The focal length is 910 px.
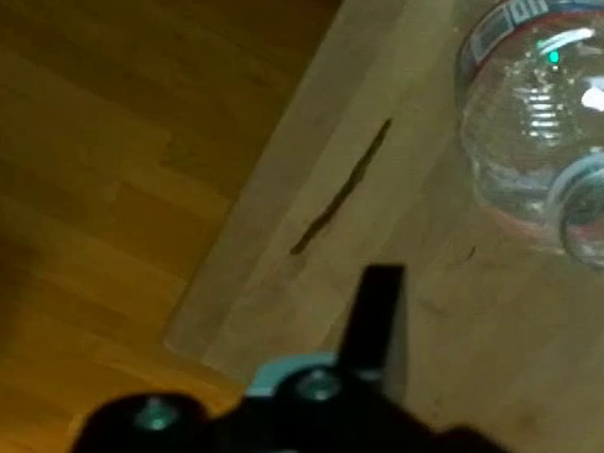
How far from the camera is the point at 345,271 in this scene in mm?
434

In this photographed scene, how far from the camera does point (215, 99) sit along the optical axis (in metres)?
1.40

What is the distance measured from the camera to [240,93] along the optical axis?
1.39m

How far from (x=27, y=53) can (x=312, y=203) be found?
1094mm

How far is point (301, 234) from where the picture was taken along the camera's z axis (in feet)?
1.41

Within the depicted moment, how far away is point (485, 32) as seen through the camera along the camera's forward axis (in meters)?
0.26

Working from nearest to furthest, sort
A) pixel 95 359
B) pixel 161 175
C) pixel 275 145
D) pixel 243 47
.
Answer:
1. pixel 275 145
2. pixel 243 47
3. pixel 161 175
4. pixel 95 359

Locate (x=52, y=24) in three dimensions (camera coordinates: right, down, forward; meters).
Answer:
(-0.348, -0.291, 1.385)

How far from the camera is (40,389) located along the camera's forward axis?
5.585 feet

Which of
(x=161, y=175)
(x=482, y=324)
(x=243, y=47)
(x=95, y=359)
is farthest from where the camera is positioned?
(x=95, y=359)

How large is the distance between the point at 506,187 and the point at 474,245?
19.9 cm

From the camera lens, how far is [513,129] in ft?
0.73

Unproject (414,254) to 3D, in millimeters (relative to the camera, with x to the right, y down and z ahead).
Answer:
(53, 13, 425)

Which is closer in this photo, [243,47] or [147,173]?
[243,47]

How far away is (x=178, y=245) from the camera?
153.0 cm

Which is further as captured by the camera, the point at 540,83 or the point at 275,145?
the point at 275,145

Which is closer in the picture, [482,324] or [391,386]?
[391,386]

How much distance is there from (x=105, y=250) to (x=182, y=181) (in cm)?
18.6

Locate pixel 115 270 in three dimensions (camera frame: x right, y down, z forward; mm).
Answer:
(-294, 71, 1569)

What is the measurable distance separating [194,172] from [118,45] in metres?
0.22

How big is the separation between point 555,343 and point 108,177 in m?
1.14

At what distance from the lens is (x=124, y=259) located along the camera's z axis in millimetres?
1557

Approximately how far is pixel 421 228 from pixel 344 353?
0.960ft
